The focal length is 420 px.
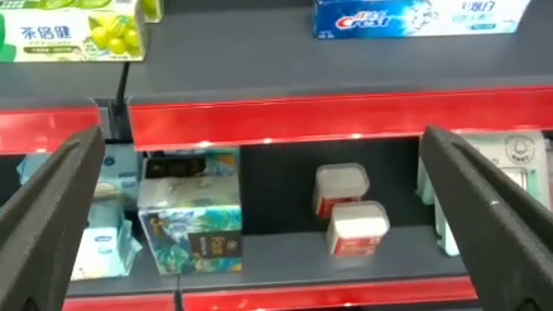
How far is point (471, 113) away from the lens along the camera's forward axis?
0.364 meters

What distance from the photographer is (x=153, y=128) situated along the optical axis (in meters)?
0.338

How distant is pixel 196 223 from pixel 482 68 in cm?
37.1

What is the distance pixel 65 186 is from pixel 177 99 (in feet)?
0.809

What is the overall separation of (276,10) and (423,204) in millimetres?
500

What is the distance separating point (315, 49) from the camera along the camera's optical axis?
0.391 m

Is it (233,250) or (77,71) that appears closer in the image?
(77,71)

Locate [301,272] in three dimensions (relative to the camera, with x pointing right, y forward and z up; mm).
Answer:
(39, 688, -193)

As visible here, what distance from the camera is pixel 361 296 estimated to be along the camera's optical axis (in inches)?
27.41

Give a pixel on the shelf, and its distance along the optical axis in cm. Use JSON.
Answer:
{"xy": [335, 116], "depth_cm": 35.4}

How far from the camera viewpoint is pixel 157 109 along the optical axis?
331 millimetres

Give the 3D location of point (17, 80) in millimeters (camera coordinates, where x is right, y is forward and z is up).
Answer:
(-226, 340, 66)

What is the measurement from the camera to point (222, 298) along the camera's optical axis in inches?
26.08

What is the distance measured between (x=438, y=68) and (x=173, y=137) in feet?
0.763

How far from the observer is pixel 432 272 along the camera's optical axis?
704 millimetres

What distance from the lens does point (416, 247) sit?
73.0 centimetres

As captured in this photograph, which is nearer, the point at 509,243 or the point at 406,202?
the point at 509,243
